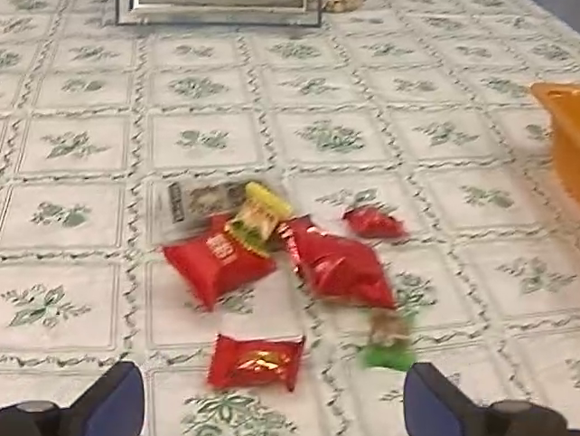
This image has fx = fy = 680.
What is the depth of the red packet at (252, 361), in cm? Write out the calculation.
Real size ≈ 4.5 cm
Edge pixels: (210, 360), (299, 364)
Size in the image = √((299 − 210)² + (364 − 360)²) = 89 px
Depth = focal length × real size ÷ size in the image = 680 × 4.5 ÷ 89 = 34.4 cm
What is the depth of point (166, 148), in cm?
50.5
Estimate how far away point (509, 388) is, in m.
0.33
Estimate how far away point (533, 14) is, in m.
0.83
